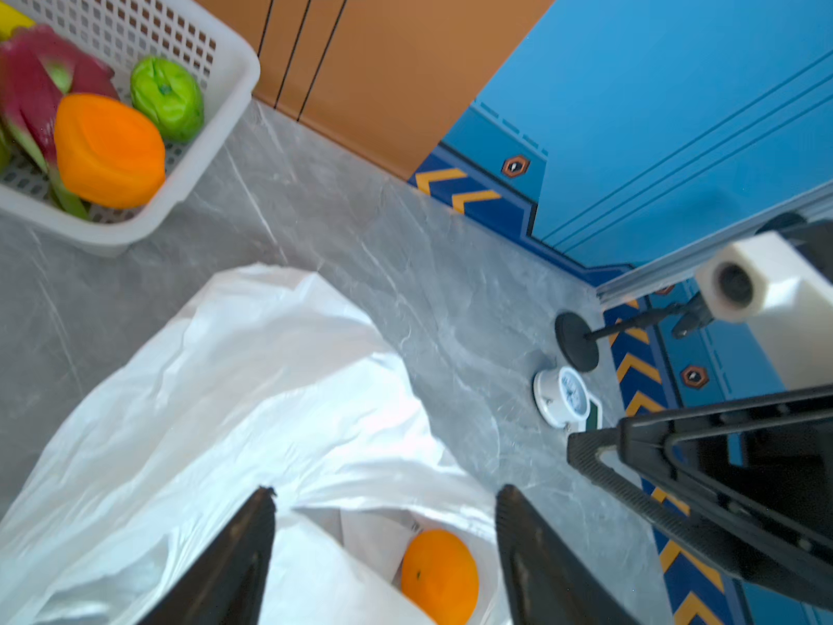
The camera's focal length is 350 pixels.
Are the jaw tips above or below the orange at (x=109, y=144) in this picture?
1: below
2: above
1
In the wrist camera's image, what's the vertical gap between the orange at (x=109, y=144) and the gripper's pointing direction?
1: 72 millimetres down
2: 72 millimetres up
2
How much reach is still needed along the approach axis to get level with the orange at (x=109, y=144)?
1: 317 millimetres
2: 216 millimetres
2
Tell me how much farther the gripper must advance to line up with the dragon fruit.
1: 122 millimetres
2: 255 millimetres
2
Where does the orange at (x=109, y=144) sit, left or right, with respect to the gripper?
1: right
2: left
2
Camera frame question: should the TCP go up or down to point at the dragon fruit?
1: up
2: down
1
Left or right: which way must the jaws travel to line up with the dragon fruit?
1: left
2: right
1
